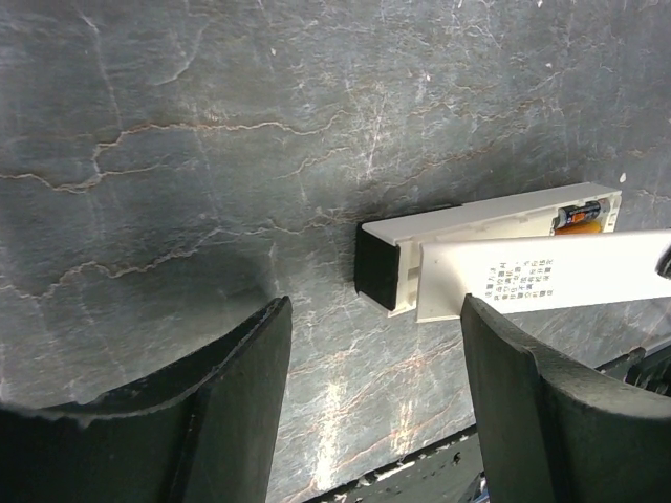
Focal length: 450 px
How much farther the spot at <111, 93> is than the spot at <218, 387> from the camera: 28 millimetres.
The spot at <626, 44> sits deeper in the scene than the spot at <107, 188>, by 93 millimetres.
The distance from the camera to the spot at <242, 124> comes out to 130 millimetres.
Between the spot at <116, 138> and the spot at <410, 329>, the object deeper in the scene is the spot at <410, 329>.
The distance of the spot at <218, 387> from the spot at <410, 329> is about 128 millimetres.
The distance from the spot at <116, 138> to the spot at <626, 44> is 235 millimetres.
